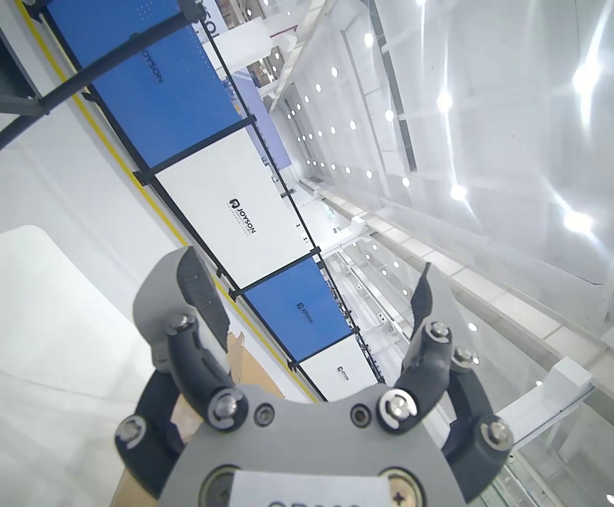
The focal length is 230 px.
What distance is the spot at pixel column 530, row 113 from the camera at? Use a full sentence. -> The camera is 4.72 m from the spot at pixel column 530, row 113.
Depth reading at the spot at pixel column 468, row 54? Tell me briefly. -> Roughly 5.27 m from the viewpoint.
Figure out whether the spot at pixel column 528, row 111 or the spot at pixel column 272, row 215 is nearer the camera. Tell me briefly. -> I'd say the spot at pixel column 272, row 215.
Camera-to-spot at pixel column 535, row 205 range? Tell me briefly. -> Maybe 5.43 m.
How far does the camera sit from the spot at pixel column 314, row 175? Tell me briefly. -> Around 13.14 m.
